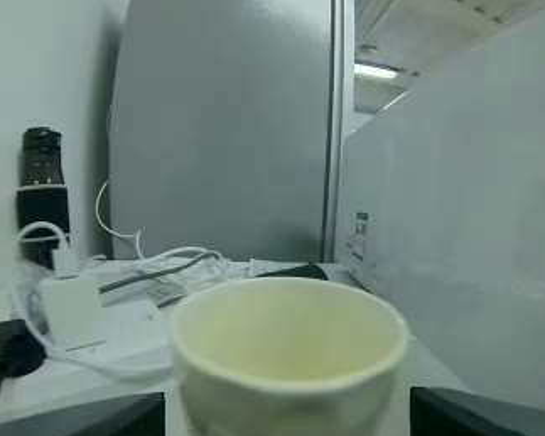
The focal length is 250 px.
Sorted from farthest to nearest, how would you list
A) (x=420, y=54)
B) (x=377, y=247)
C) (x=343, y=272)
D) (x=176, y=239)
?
(x=420, y=54), (x=176, y=239), (x=343, y=272), (x=377, y=247)

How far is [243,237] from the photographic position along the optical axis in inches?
23.11

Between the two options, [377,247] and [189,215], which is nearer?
[377,247]

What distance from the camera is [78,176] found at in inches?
20.63

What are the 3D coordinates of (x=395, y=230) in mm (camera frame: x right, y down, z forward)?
(147, 12, 285)

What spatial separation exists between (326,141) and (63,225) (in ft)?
1.866

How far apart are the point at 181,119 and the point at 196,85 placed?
0.081 metres

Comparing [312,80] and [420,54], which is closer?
[312,80]

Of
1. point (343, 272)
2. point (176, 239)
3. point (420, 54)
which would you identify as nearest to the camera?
point (343, 272)

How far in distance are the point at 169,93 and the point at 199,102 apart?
0.224 ft

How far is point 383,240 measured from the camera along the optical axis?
0.317m

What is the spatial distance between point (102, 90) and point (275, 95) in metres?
0.451

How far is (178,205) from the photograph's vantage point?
554 millimetres

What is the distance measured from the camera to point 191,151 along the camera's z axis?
55.0cm

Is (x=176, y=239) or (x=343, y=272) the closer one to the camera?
(x=343, y=272)

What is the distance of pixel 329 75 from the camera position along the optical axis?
601 millimetres

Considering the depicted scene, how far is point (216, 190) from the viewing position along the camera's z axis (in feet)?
1.862

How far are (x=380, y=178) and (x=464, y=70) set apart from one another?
0.188 meters

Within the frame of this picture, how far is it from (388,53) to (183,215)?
11.848ft

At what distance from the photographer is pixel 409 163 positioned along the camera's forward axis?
0.837 ft

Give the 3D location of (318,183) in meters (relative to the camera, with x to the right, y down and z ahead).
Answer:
(0.108, -0.085, 0.610)

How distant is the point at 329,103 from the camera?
1.995 ft

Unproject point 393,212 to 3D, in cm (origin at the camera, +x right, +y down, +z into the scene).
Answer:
(14.6, -1.1, 29.0)
